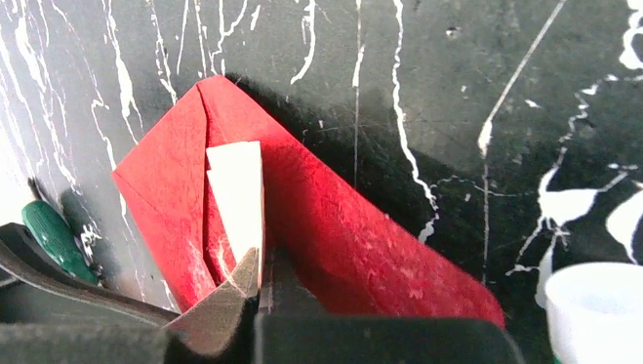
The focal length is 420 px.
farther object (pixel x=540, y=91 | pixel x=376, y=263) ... pixel x=376, y=263
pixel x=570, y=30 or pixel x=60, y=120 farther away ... pixel x=60, y=120
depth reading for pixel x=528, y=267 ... 9.3 cm
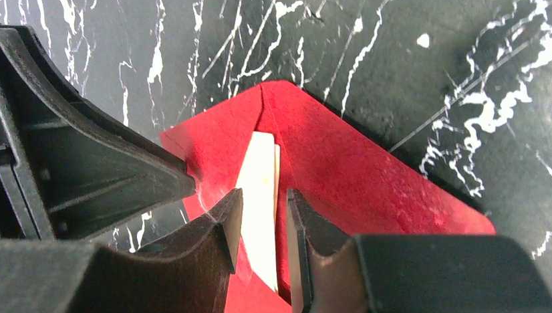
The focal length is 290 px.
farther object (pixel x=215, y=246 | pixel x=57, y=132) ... pixel x=57, y=132
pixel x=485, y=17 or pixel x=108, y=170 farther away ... pixel x=108, y=170
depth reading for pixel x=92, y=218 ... 15.8 cm
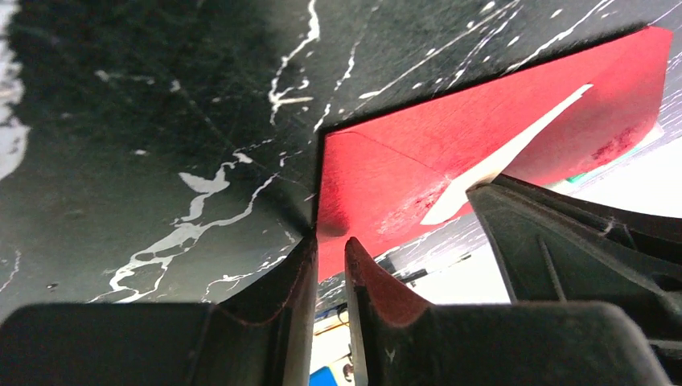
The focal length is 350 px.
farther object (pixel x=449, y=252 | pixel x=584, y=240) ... pixel x=449, y=252
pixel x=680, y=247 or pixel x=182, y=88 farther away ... pixel x=680, y=247
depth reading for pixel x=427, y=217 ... 19.0 cm
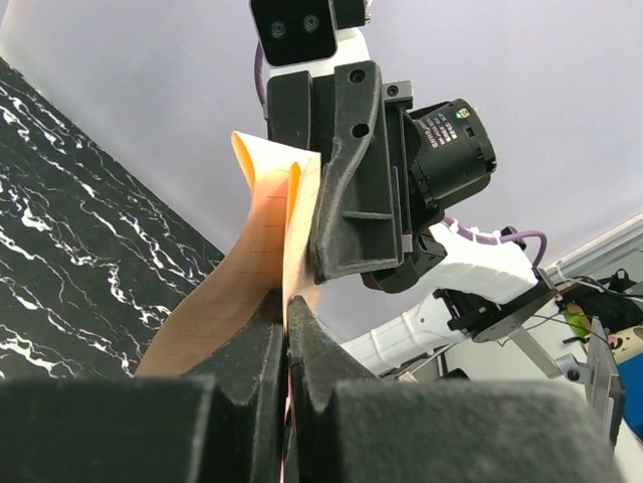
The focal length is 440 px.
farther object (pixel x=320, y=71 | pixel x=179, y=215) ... pixel x=179, y=215
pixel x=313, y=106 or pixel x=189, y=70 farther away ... pixel x=189, y=70
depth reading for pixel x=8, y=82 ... 68.2 cm
